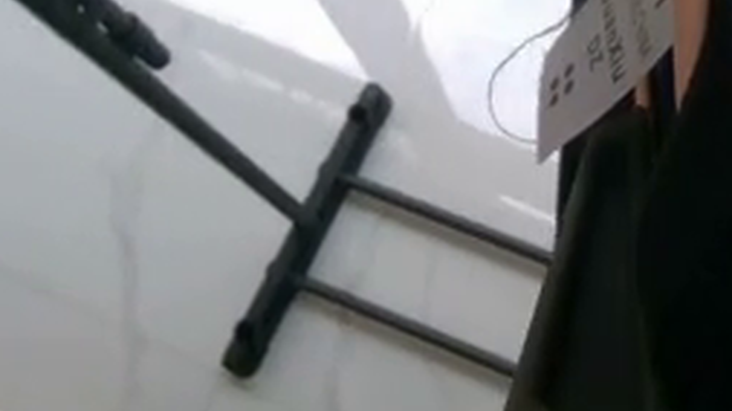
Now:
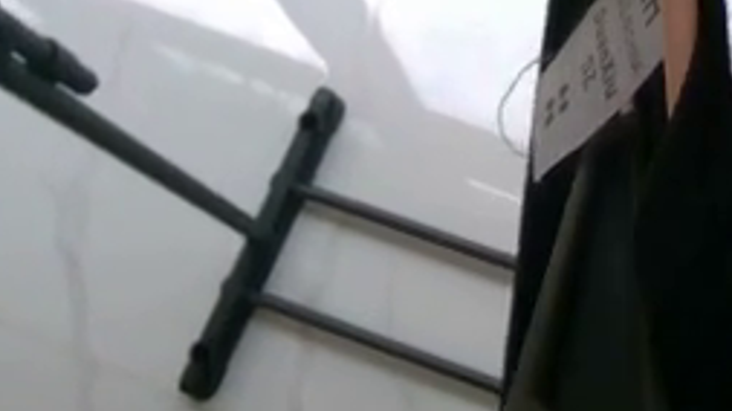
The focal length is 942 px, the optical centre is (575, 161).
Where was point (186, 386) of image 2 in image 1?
[229, 363]
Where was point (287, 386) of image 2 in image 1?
[325, 367]
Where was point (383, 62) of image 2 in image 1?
[421, 69]
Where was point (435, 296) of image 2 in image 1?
[471, 287]
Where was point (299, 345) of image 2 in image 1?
[338, 329]
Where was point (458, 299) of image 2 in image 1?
[492, 290]
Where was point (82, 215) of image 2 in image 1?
[136, 197]
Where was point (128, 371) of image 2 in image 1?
[174, 348]
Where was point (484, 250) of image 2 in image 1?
[520, 244]
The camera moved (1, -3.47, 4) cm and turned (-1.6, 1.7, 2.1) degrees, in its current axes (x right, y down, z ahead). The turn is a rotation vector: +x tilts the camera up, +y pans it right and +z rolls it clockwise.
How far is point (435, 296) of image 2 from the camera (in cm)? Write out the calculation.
In image 1: (471, 287)
Lens distortion: small
With the camera's turn undone = (471, 287) rotated by (1.6, -1.7, -2.1) degrees = (447, 265)
Disparity in y = 265 − 296 = -31 px
Pixels from centre = 265 − 161 = 104 px
Depth = (focal length × move down − pixels from centre × move ahead) / disparity = (942 × (-3.47) − 104 × 4) / (-31) = (-3268.74 − 416) / (-31) = -3684.74 / (-31) = 118.9 cm
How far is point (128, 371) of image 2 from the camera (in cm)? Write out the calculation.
In image 1: (174, 348)
Lens distortion: small
With the camera's turn undone = (174, 348) rotated by (1.6, -1.7, -2.1) degrees = (150, 338)
Disparity in y = 338 − 371 = -33 px
Pixels from centre = 338 − 161 = 177 px
Depth = (focal length × move down − pixels from centre × move ahead) / disparity = (942 × (-3.47) − 177 × 4) / (-33) = (-3268.74 − 708) / (-33) = -3976.74 / (-33) = 120.5 cm
